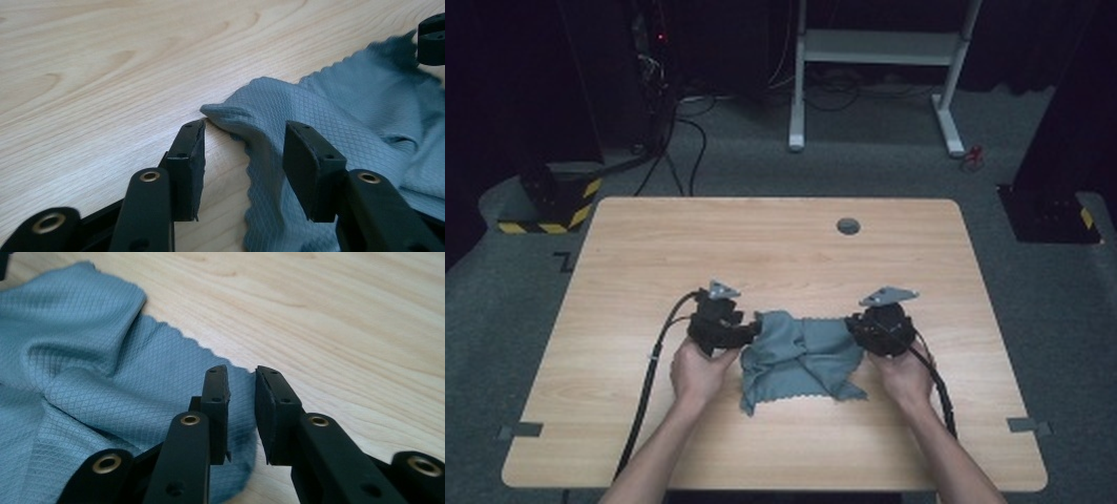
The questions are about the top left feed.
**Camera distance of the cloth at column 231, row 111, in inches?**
5.2

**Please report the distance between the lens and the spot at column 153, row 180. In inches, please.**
2.6

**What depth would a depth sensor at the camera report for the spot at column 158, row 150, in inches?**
5.4

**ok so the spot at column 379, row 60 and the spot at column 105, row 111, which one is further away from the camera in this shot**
spot at column 379, row 60

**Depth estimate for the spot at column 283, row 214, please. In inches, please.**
3.9

